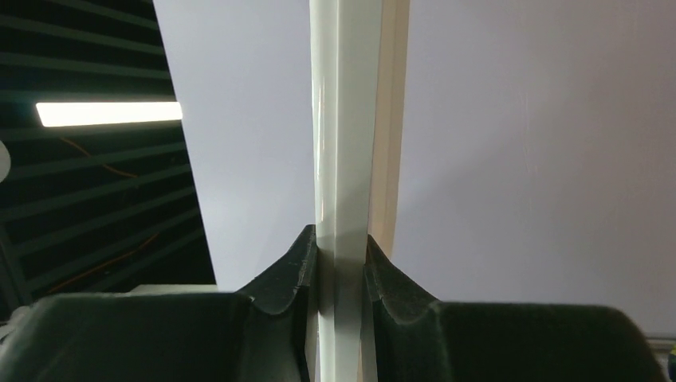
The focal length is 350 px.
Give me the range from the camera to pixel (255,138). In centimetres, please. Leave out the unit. 69.5
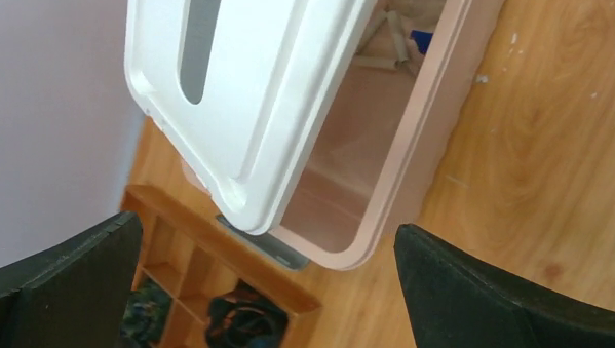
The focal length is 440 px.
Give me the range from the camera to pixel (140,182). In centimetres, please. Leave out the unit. 69.3
